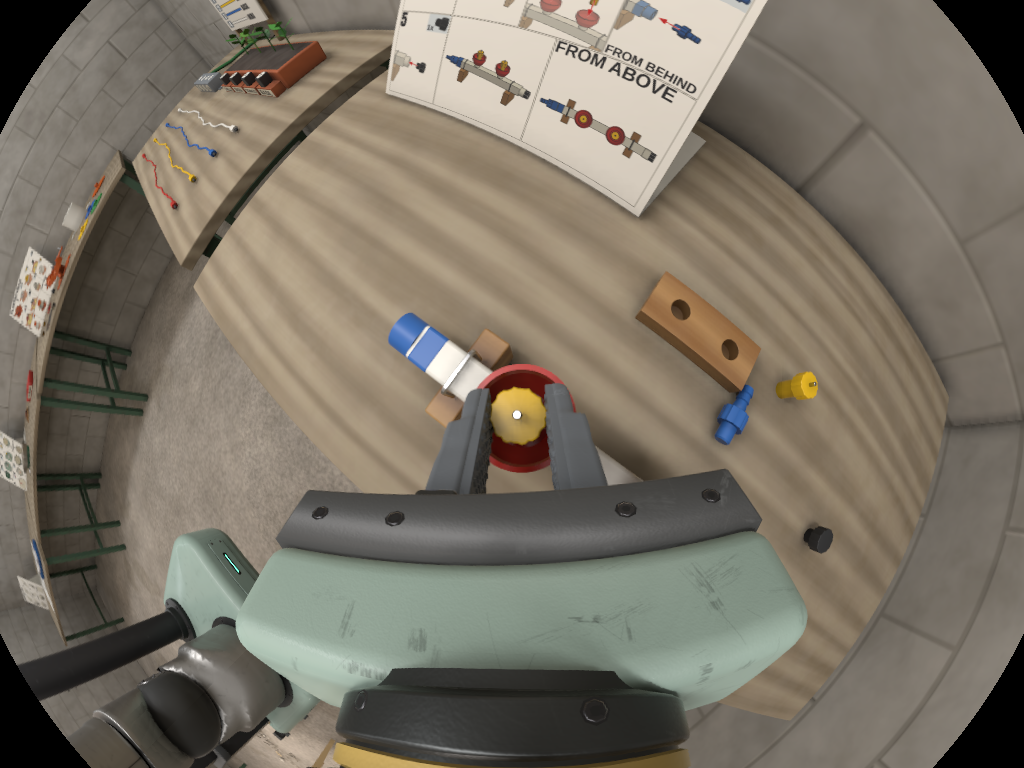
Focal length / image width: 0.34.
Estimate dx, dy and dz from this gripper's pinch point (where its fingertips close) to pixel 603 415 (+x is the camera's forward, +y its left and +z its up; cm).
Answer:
(12.8, -7.7, -1.8)

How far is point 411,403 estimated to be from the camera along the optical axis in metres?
0.304

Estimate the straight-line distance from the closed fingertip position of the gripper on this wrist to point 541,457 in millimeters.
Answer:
44

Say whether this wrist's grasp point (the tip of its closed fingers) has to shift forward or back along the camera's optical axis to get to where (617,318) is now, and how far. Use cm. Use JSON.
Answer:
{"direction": "forward", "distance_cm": 13.7}

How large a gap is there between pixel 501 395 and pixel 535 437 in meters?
0.024

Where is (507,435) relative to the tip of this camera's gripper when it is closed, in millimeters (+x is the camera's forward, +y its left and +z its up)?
(-14, 5, -13)

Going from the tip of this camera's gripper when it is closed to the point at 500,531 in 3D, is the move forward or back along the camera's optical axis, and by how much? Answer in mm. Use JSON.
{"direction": "back", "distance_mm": 98}

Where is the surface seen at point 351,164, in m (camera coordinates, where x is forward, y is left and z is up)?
(0.349, 0.209, 0.285)

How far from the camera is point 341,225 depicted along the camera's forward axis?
33.6 cm

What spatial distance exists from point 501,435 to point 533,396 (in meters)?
0.022

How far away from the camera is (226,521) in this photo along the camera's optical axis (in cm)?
115.9

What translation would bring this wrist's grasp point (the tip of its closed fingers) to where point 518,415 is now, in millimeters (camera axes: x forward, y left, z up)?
(-21, 0, -3)

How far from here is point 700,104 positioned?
7.62 inches

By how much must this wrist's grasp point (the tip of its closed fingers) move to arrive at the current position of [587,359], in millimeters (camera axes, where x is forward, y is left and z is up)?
(134, -64, 32)

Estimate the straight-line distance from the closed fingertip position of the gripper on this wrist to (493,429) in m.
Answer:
0.017

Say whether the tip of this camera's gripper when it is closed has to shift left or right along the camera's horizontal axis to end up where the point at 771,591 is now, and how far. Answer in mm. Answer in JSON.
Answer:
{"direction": "right", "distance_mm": 42}

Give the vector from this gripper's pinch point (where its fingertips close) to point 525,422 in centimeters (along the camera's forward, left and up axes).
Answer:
(-1.4, -0.3, -0.7)

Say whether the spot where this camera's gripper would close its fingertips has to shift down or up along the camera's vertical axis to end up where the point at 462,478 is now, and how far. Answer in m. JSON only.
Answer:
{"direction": "down", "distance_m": 0.019}

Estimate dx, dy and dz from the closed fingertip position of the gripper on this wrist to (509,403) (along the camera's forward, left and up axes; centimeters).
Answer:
(-1.2, 0.4, 0.1)

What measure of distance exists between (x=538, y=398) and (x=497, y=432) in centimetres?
2.3
